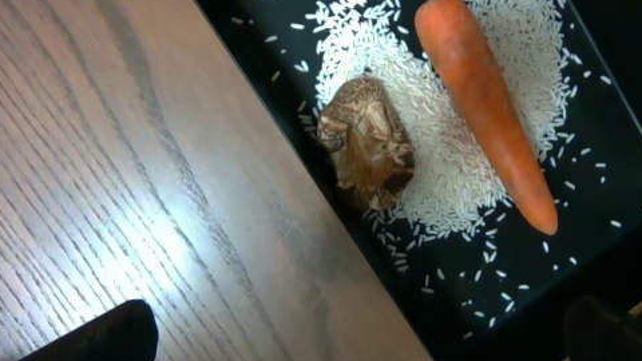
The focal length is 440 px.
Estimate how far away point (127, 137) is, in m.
0.219
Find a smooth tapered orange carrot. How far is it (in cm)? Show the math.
Position in the image: (452, 35)
Edges: (431, 0), (557, 227)
Apparent span = sqrt((557 - 431)**2 + (227 - 0)**2) = 260 px
Actual span ~ 13.5 cm
Distance = focal length * actual span / apparent span = 440 * 13.5 / 260 = 22.8 cm
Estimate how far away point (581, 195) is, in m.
0.251
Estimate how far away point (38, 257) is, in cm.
21.7
